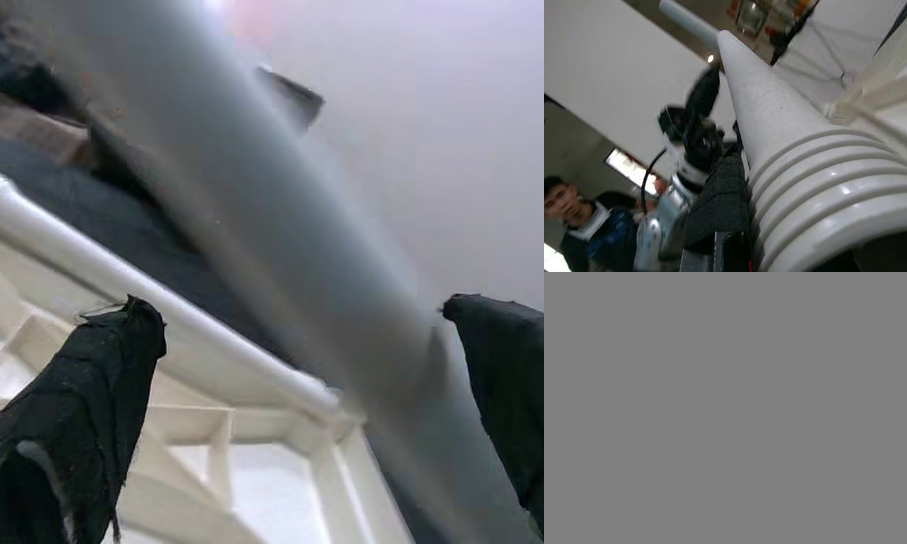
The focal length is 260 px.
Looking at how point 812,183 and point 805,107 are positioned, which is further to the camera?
point 805,107

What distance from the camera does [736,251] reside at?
6.3 cm

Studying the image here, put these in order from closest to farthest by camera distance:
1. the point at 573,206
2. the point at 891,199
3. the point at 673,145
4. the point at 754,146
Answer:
the point at 891,199, the point at 754,146, the point at 673,145, the point at 573,206

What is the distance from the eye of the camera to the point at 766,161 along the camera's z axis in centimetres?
7.7

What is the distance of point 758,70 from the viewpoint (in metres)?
0.16

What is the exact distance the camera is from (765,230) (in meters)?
0.07

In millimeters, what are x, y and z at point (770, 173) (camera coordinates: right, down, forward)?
(13, 11, 75)

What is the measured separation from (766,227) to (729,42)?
202 millimetres

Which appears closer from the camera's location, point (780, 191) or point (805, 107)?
point (780, 191)

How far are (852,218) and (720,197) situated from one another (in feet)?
0.11

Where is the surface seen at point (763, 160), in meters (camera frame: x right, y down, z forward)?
(0.011, 0.007, 0.078)

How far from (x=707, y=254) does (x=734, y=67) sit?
0.14 metres

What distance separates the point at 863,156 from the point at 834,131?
1.2 cm

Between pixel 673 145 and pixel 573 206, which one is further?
pixel 573 206

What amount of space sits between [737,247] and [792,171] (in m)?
0.03

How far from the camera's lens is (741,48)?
21.4 centimetres

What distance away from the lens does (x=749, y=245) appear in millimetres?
68

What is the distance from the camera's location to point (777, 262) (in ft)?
0.20

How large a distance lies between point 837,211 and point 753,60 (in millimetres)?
138

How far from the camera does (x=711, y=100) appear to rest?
242mm

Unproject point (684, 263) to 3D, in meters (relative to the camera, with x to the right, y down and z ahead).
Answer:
(-0.011, 0.034, 0.069)

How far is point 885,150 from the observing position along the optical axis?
7.6 cm

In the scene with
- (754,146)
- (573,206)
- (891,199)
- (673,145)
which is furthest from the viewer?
(573,206)
